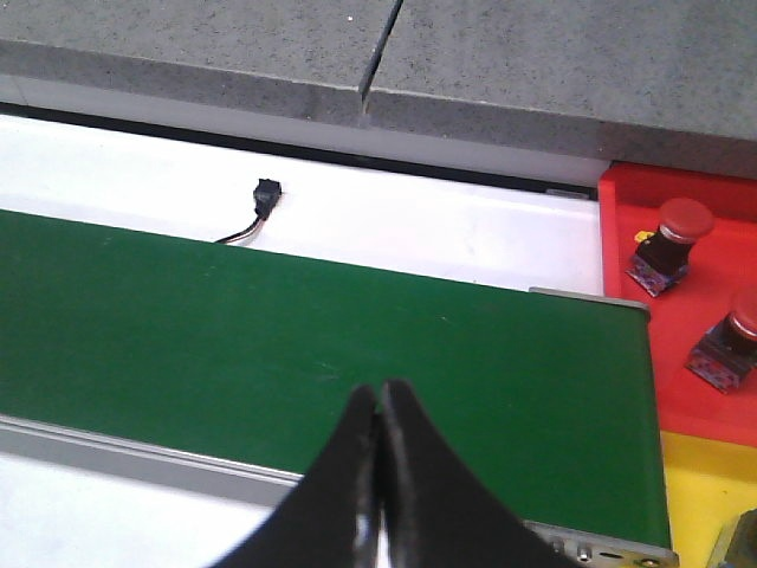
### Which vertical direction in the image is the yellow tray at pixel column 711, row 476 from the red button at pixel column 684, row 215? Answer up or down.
down

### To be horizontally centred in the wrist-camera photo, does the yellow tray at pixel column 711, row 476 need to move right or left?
left

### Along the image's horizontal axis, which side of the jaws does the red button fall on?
right

